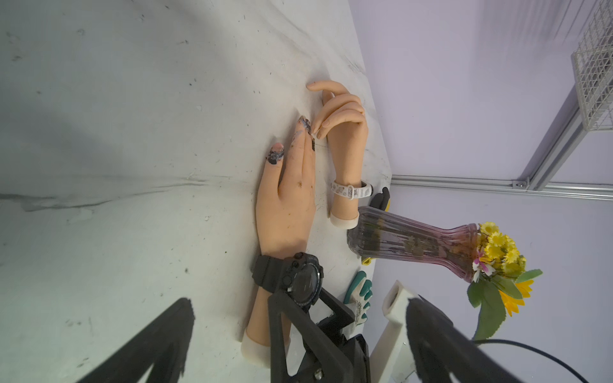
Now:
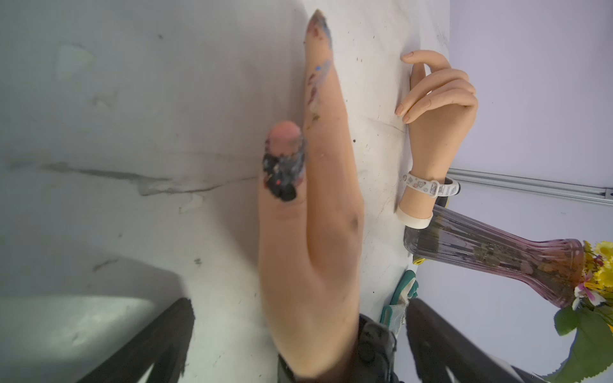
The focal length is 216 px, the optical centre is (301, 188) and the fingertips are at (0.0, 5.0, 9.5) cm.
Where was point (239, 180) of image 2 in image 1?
[131, 195]
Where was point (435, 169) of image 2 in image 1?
[349, 176]
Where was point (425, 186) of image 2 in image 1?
[344, 191]
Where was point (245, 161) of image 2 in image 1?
[135, 180]
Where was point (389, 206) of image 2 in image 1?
[322, 212]
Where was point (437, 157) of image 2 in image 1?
[348, 165]
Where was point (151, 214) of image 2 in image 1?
[37, 226]
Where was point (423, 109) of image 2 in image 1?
[327, 127]
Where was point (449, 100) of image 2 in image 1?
[342, 118]
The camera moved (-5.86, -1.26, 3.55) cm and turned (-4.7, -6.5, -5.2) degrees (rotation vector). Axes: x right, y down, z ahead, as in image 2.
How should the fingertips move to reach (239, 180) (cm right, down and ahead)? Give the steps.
Same point in image 1: (131, 195)
Lens distortion: small
Corrected for the turn = (131, 195) rotated by (4.7, 6.5, 5.2) degrees = (168, 164)
Disparity in x = 168 - 239 = -71 px
Pixels from centre = 168 - 301 = -133 px
Depth = (focal length · move right - pixels from centre · move ahead) / disparity = (216 · (-5.86) - (-133) · 3.55) / (-71) = (-1265.76 - (-472.15)) / (-71) = -793.61 / (-71) = 11.2 cm
Right of the camera = (x - centre x) · depth / focal length = (239 - 301) · 11.2 / 216 = -3.2 cm
Down from the camera = (y - centre y) · depth / focal length = (180 - 188) · 11.2 / 216 = -0.4 cm
From the fingertips = (right, down, depth) - fingertips = (-3.2, -0.4, 11.2) - (0.0, 5.0, 9.5) = (-3.2, -5.4, 1.7) cm
If I closed now, would that point be between the fingertips? no
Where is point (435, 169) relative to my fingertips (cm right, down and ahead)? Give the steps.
Same point in image 1: (349, 176)
Lens distortion: small
Corrected for the turn = (349, 176) rotated by (4.7, 6.5, 5.2) degrees = (378, 163)
Disparity in x = 378 - 435 = -57 px
Pixels from centre = 378 - 301 = 77 px
Depth = (focal length · move right - pixels from centre · move ahead) / disparity = (216 · (-5.86) - 77 · 3.55) / (-57) = (-1265.76 - 273.35) / (-57) = -1539.11 / (-57) = 27.0 cm
Right of the camera ≈ 16.9 cm
Down from the camera ≈ -2.3 cm
From the fingertips = (right, down, depth) - fingertips = (16.9, -2.3, 27.0) - (0.0, 5.0, 9.5) = (16.9, -7.3, 17.5) cm
If I closed now, would that point be between the fingertips? no
